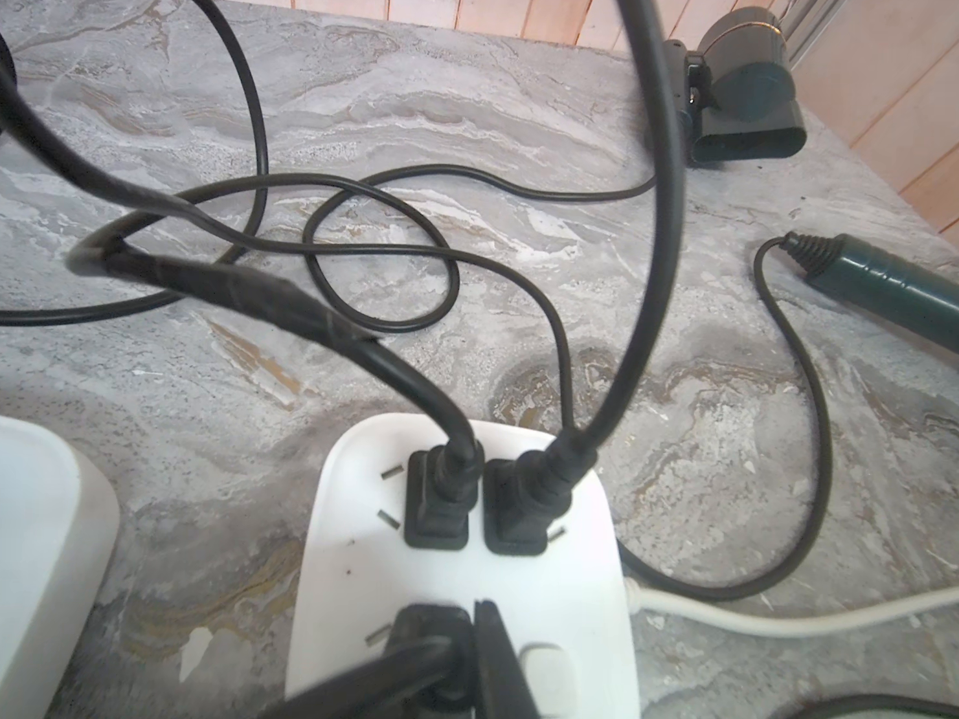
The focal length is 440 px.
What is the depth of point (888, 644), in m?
0.179
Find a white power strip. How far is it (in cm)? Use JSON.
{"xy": [559, 593], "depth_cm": 12.4}
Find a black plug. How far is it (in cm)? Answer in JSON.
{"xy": [442, 475], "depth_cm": 11.1}
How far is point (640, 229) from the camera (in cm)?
27.8
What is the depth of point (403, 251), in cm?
21.7
